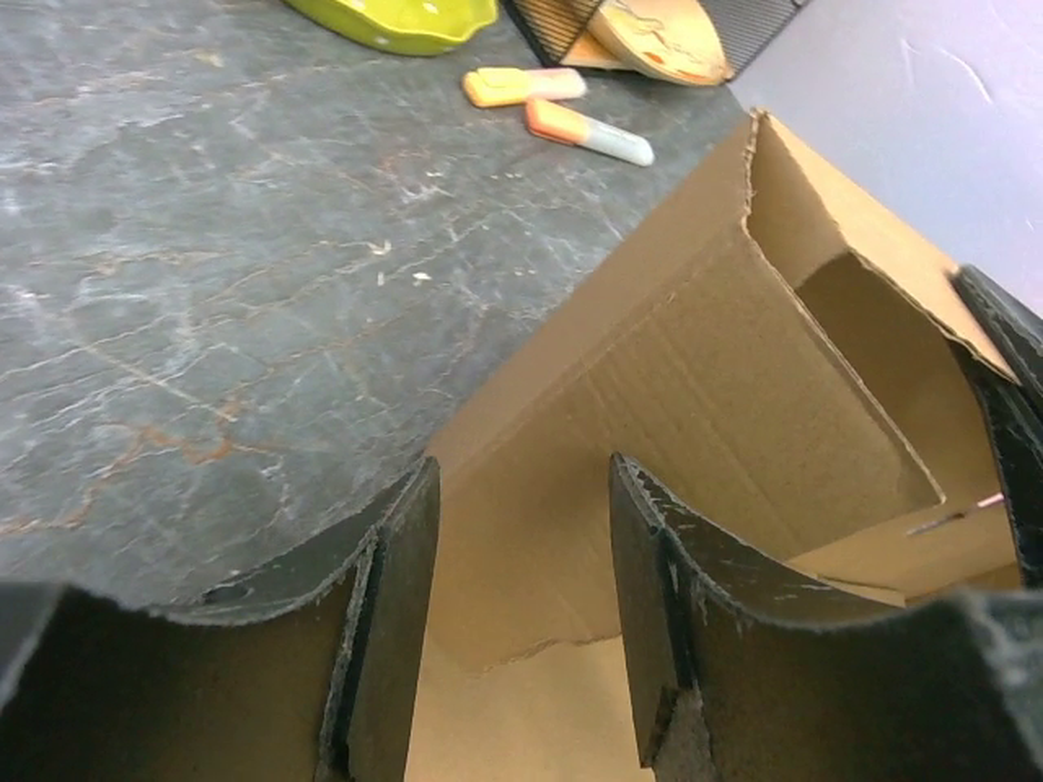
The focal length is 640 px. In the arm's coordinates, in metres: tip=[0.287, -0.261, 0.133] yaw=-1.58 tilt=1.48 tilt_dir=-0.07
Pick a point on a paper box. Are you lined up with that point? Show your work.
Paper box: at (755, 349)
Where the gripper would land, going straight down: (354, 598)
Error right in the image ≈ 0.023 m
Error up in the image ≈ 0.012 m
Image right, in the arm's axes = (cos(yaw), sin(yaw)) = (cos(-1.58), sin(-1.58)) = (-0.009, -1.000)
Image up, in the arm's axes = (-sin(yaw), cos(yaw)) = (1.000, -0.009)
Move = error right × image right + error up × image up = 0.023 × (-0.009, -1.000) + 0.012 × (1.000, -0.009) = (0.012, -0.023) m
New position = tip + move = (0.287, -0.261) + (0.012, -0.023) = (0.299, -0.284) m
Distance to move = √(0.012² + (-0.023)²) = 0.026 m
Lined up (within 0.02 m)? 0.026 ≥ 0.02, so no
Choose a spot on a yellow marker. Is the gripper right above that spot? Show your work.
Yellow marker: at (491, 88)
Where the gripper would land, going straight down: (354, 598)
Error right in the image ≈ 0.031 m
Error up in the image ≈ 0.322 m
Image right, in the arm's axes = (cos(yaw), sin(yaw)) = (cos(-1.58), sin(-1.58)) = (-0.009, -1.000)
Image up, in the arm's axes = (-sin(yaw), cos(yaw)) = (1.000, -0.009)
Move = error right × image right + error up × image up = 0.031 × (-0.009, -1.000) + 0.322 × (1.000, -0.009) = (0.322, -0.034) m
New position = tip + move = (0.287, -0.261) + (0.322, -0.034) = (0.609, -0.295) m
Distance to move = √(0.322² + (-0.034)²) = 0.324 m
Lined up (within 0.02 m)? 0.324 ≥ 0.02, so no
